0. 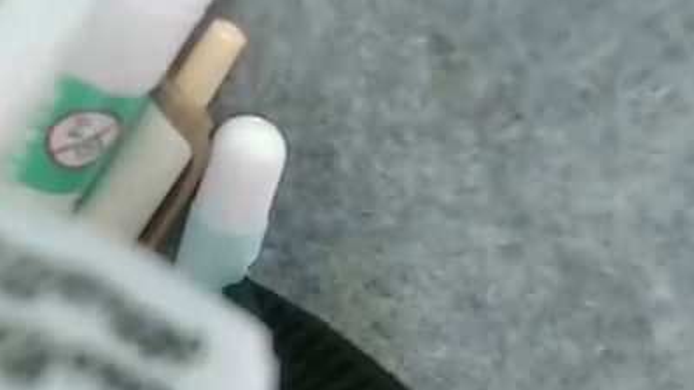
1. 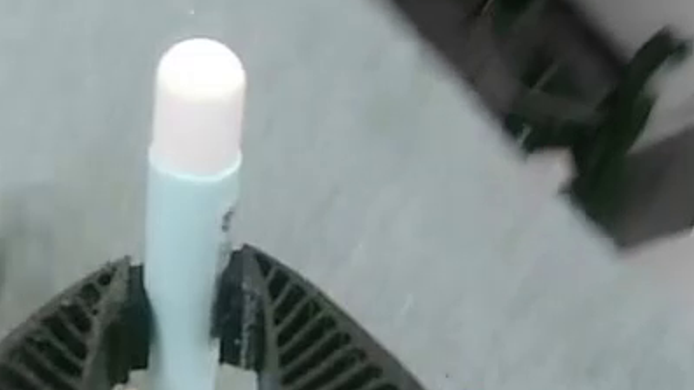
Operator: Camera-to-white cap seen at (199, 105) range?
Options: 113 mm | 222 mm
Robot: 113 mm
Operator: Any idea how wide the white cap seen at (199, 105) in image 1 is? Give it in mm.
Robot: 13 mm.
